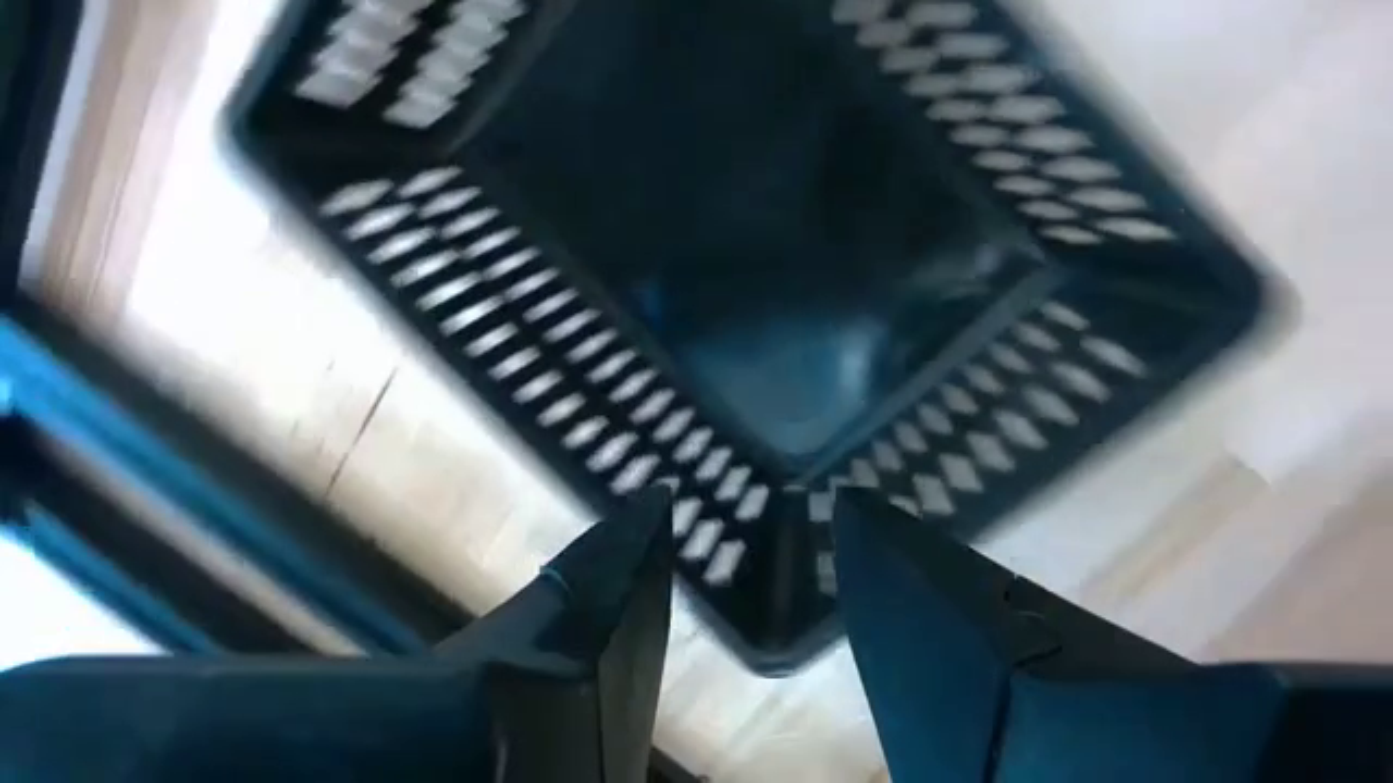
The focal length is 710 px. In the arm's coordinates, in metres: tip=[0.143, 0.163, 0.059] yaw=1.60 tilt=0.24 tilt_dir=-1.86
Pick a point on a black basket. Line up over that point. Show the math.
Black basket: pixel (762, 242)
Going straight down, the gripper lands at: (809, 396)
Offset right in the picture ~ -0.012 m
Offset up in the picture ~ 0.038 m
Picture right, in the arm's axes = (cos(yaw), sin(yaw)) = (cos(1.60), sin(1.60)) = (-0.029, 1.000)
Picture up, in the arm's axes = (-sin(yaw), cos(yaw)) = (-1.000, -0.029)
Move = offset right * picture right + offset up * picture up = -0.012 * (-0.029, 1.000) + 0.038 * (-1.000, -0.029) = (-0.038, -0.013) m
Goal = tip + move = (0.143, 0.163) + (-0.038, -0.013) = (0.105, 0.150) m
Length of the move = sqrt((-0.038)**2 + (-0.013)**2) = 0.040 m
Lined up before the move (within 0.02 m)? 0.040 >= 0.02, so no
